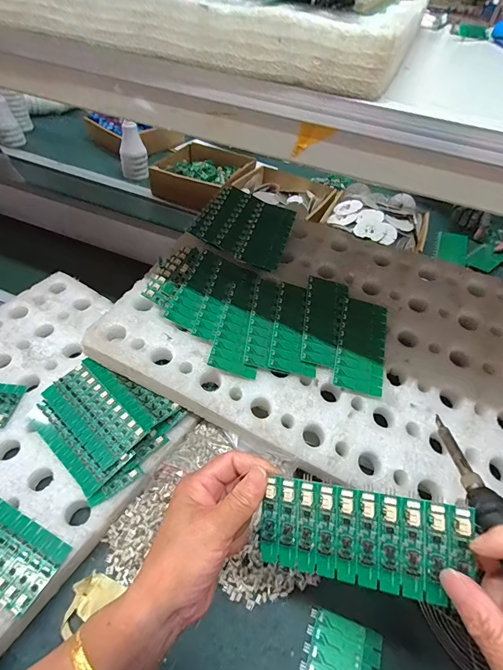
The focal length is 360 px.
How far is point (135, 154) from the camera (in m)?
0.903
